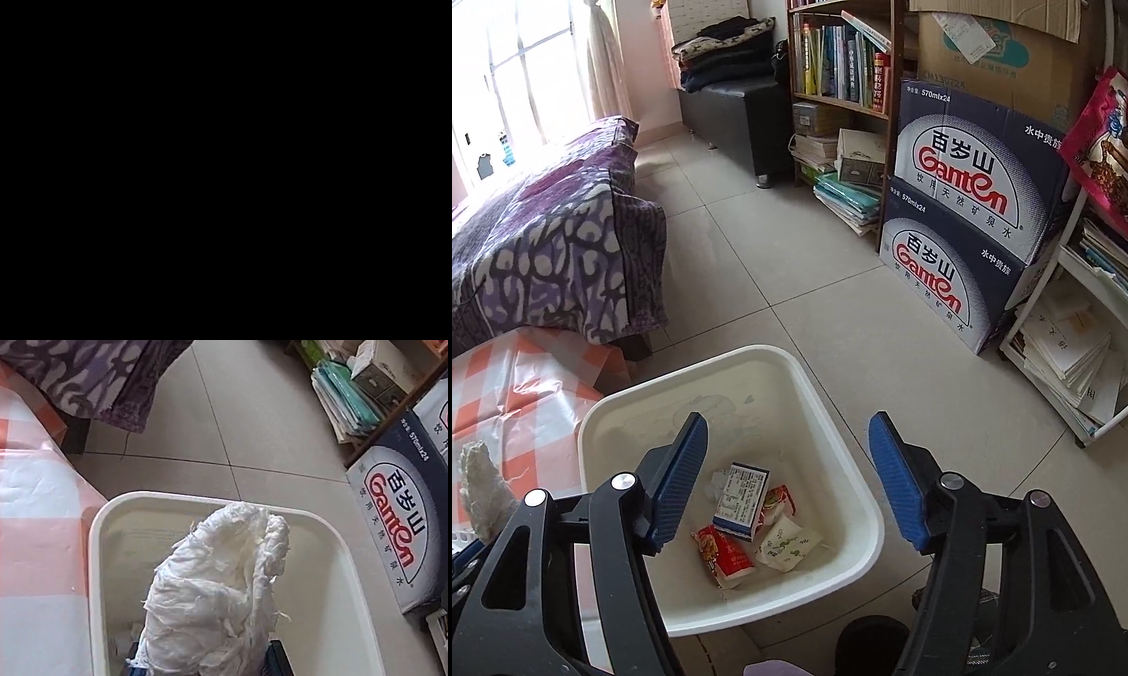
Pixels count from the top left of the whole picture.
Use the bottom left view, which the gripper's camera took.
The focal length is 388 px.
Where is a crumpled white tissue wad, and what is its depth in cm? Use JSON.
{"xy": [213, 608], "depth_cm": 9.5}
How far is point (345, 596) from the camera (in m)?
0.321
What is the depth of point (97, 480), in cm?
58.5
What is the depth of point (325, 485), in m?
0.810
